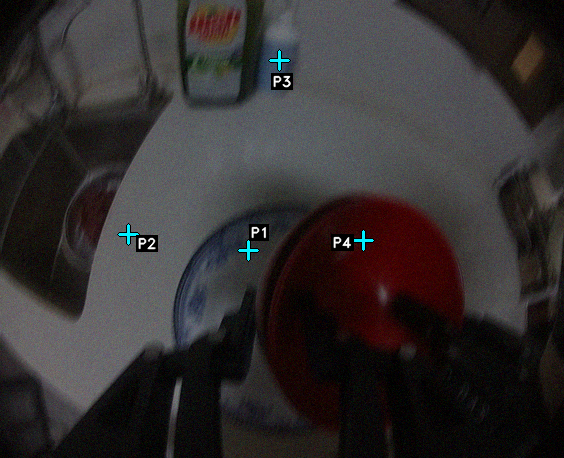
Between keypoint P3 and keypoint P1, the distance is twenty-seven centimetres.
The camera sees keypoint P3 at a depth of twenty-three centimetres.
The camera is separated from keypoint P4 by thirteen centimetres.
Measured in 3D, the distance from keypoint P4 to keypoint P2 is twenty-two centimetres.
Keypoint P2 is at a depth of nineteen centimetres.
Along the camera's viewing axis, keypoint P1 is nineteen centimetres out.
